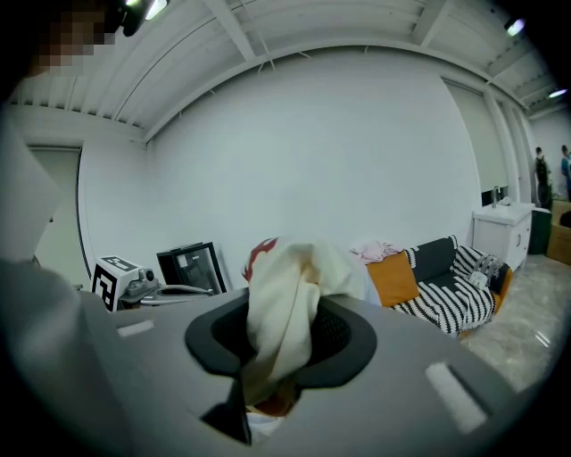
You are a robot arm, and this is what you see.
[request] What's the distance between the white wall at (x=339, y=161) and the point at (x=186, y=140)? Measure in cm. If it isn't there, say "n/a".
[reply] Approximately 169.9 centimeters.
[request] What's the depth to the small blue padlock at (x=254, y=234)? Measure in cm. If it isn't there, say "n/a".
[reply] n/a
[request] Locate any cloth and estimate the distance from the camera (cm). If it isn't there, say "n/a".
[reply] (x=286, y=294), 8.1 centimeters
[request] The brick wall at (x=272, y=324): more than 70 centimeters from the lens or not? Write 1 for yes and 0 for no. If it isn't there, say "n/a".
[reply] n/a
